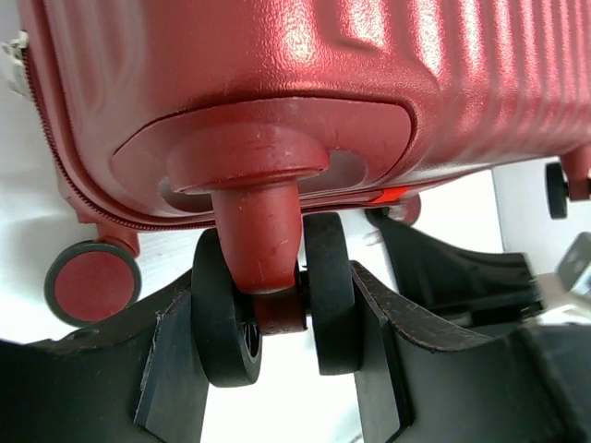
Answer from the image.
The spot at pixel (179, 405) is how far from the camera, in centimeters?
Approximately 9.5 centimeters.
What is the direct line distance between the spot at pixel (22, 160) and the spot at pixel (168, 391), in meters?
About 0.235 meters apart.
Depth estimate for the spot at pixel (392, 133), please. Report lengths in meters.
About 0.098 meters from the camera.
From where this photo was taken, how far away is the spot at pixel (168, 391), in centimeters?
Roughly 8.7 centimeters.
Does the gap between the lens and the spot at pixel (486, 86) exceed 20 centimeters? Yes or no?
No
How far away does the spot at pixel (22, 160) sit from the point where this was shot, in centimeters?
Close to 24.2 centimeters.
